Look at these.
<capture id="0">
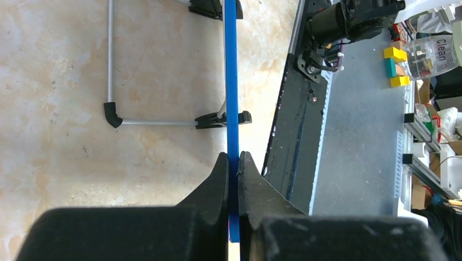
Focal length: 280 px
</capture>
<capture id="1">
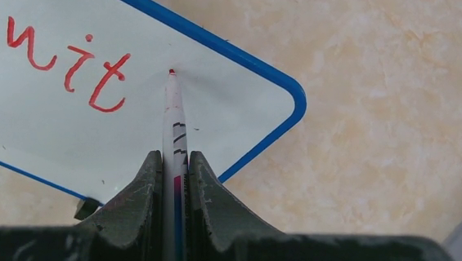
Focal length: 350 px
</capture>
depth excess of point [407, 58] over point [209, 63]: 0.263 m
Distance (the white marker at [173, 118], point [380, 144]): 0.357 m
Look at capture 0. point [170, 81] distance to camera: 0.320 m
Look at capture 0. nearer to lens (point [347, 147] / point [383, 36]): point [347, 147]
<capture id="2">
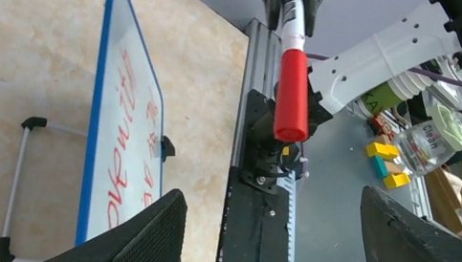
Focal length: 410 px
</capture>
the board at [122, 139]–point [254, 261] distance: 0.295 m
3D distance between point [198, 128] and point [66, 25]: 0.221 m
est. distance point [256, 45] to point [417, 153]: 0.477 m
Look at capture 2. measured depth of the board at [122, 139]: 0.351 m
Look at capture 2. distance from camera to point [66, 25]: 0.564 m
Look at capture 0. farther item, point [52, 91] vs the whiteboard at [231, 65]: point [52, 91]
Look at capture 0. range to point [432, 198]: 0.899 m
